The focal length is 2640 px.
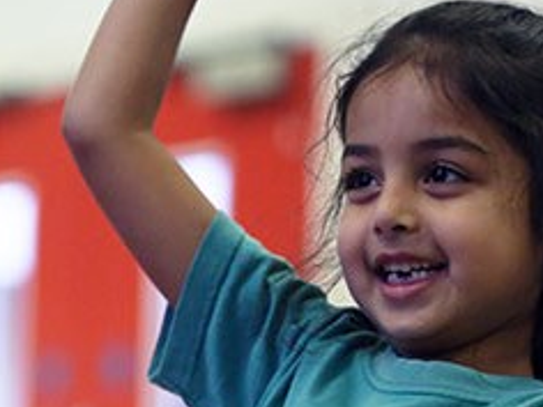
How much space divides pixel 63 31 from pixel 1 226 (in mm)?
617

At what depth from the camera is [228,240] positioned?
205 centimetres

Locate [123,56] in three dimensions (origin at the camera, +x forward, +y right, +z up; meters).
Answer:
(2.06, -0.12, 0.11)

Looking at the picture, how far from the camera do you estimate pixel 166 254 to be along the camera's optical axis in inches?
81.3

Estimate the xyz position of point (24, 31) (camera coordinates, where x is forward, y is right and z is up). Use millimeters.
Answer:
(6522, -611, 428)

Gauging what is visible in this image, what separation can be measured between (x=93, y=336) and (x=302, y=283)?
14.4ft

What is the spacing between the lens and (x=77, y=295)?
650cm

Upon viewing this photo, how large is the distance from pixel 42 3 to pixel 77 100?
175 inches

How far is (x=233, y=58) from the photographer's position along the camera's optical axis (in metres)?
6.01

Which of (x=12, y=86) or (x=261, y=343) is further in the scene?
(x=12, y=86)

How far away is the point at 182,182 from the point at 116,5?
0.15 meters

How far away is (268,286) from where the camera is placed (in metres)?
2.05

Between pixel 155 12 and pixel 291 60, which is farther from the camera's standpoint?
pixel 291 60

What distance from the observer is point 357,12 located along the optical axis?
5.60 metres

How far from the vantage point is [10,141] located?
665 centimetres

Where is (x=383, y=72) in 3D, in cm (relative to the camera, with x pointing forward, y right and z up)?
(199, 8, 10)

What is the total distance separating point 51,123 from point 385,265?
183 inches

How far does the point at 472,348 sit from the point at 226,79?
4103mm

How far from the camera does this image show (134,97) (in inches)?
81.1

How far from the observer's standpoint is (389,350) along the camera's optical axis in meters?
1.99

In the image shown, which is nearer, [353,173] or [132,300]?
[353,173]
